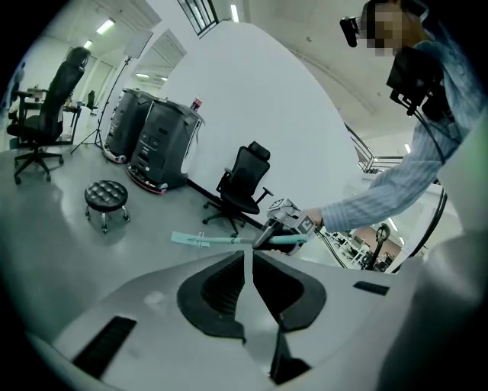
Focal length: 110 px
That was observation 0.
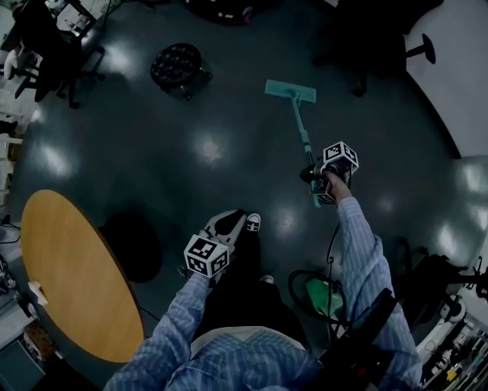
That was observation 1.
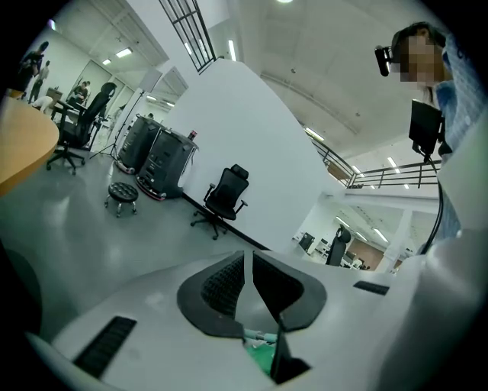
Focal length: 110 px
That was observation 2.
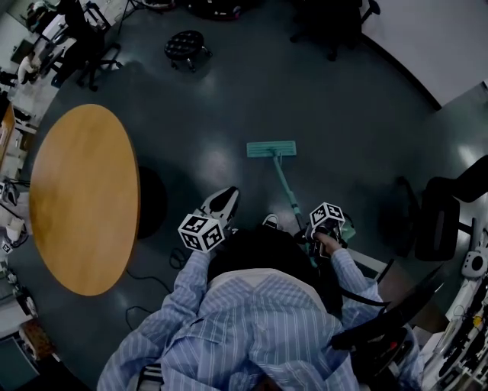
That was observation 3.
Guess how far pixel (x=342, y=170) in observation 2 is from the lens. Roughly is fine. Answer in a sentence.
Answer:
The depth of pixel (x=342, y=170) in observation 2 is 3.7 m.
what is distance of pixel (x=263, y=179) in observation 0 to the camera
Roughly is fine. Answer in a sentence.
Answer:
The estimated depth of pixel (x=263, y=179) in observation 0 from the camera is 1.8 m.
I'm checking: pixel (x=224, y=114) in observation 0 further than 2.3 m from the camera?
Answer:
no
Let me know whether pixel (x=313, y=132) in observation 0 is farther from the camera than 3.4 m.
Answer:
no
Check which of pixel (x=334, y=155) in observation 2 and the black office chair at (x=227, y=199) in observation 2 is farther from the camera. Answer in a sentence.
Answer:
Of pixel (x=334, y=155) in observation 2 and the black office chair at (x=227, y=199) in observation 2, the more remote from the camera is pixel (x=334, y=155) in observation 2.
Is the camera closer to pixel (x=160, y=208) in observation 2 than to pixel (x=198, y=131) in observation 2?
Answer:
yes
